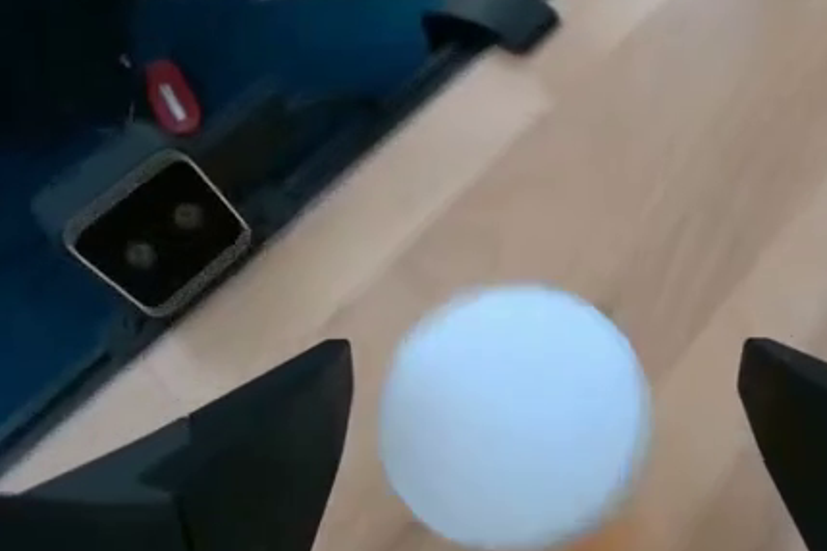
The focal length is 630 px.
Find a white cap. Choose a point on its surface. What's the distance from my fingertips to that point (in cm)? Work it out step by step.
Where the fingertips would meet: at (544, 363), depth ≈ 10.9 cm
White cap: at (513, 411), depth ≈ 10.0 cm
Ahead = object depth − fingertip depth = 10.0 − 10.9 = -0.9 cm
Right of the fingertips ≈ -0.6 cm
Down from the fingertips ≈ 0.6 cm
Distance = √(ahead² + right² + down²) = √((-0.9)² + (-0.6)² + 0.6²) = 1.2 cm
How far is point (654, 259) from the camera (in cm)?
18.7
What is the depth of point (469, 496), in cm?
9.5
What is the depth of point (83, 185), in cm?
18.1
